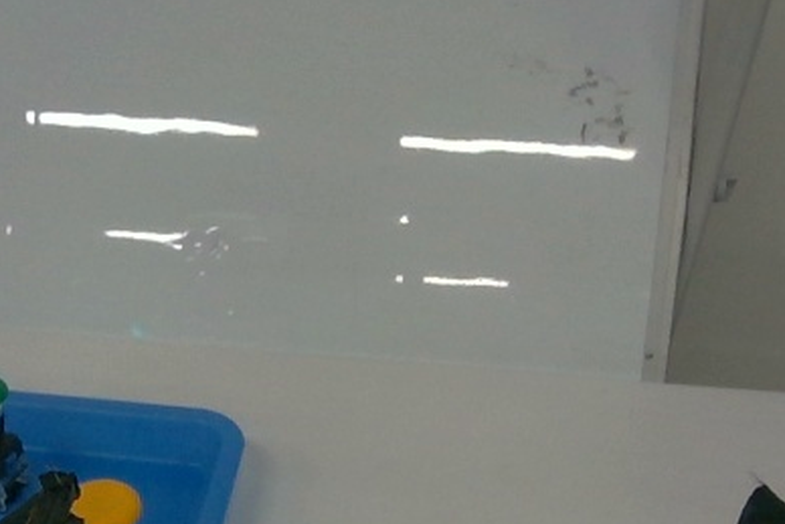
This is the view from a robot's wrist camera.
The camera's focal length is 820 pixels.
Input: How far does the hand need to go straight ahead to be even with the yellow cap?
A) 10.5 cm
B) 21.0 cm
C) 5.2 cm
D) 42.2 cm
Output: B
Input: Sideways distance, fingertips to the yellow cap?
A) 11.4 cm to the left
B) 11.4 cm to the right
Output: A
